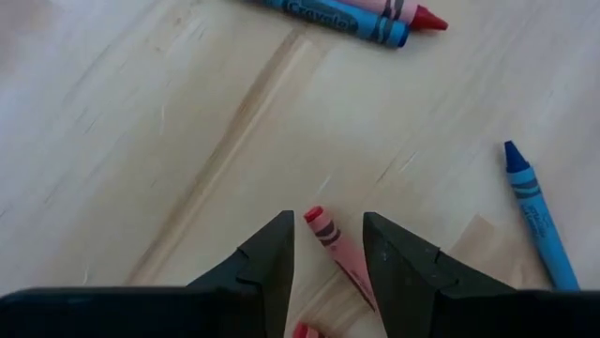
<question>Q: in the tool frame, how should the end effector translate to align with the red crayon near [347, 253]? [millimeters]</question>
<answer>Right by 7 mm, then down by 16 mm.</answer>
<question>Is the blue crayon near [519, 170] leftward or rightward of the gripper?</question>
<answer>Right.</answer>
<question>How far above or below the gripper's pointing line does the blue crayon near [519, 170] sit in the in-hand camera? [millimeters]</question>
<answer>Up by 16 mm.</answer>
